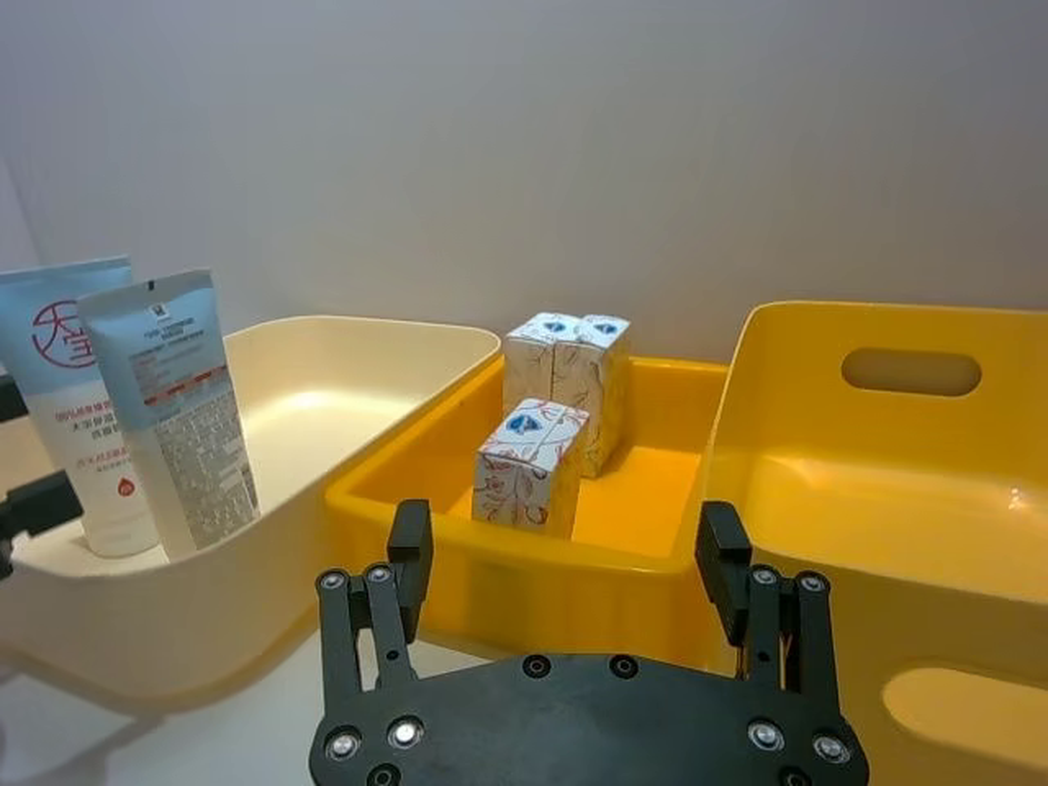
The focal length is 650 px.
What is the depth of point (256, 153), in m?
0.56
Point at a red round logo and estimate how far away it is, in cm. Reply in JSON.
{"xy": [59, 336], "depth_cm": 35.2}
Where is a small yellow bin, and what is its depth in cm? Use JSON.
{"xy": [878, 457], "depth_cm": 43.5}
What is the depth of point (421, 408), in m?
0.39
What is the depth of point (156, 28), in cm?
55.1
